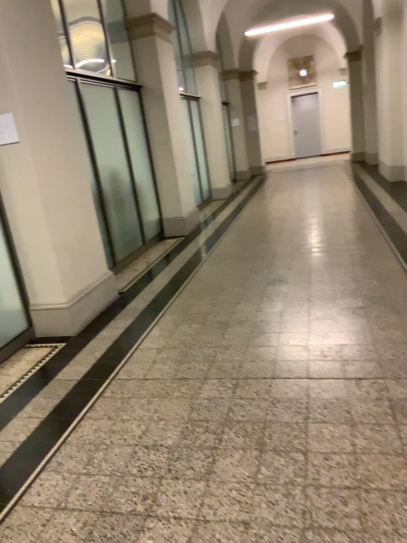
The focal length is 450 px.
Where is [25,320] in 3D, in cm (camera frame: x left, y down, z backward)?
(147, 45, -375)

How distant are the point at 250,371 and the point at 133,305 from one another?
1693mm

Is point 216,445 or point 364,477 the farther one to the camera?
point 216,445

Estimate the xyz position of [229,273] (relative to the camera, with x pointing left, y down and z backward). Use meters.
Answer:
(-0.27, 0.08, -4.66)

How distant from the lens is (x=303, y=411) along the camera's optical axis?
2268 millimetres

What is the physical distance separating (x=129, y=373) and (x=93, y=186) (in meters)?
1.92

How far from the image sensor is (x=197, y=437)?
2.19 meters

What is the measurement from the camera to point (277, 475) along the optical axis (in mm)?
1877

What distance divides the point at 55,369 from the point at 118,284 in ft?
5.62

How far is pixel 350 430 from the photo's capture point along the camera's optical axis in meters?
2.08

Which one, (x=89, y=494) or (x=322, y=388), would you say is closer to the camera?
(x=89, y=494)

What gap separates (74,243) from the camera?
379cm

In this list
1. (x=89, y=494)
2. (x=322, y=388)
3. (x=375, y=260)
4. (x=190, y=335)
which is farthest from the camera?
(x=375, y=260)

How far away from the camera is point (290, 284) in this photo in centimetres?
409

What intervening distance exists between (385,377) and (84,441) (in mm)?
1632

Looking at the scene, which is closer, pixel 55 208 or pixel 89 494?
pixel 89 494

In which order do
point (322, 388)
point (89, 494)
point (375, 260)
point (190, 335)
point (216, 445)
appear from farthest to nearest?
point (375, 260) → point (190, 335) → point (322, 388) → point (216, 445) → point (89, 494)

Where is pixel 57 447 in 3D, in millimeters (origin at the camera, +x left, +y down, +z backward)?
(729, 912, -2264)

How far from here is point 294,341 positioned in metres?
3.02

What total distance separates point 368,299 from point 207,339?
1330 mm

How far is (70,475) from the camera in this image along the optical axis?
2059 millimetres

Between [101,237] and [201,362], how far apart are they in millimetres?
1789

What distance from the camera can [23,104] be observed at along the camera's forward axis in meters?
3.27
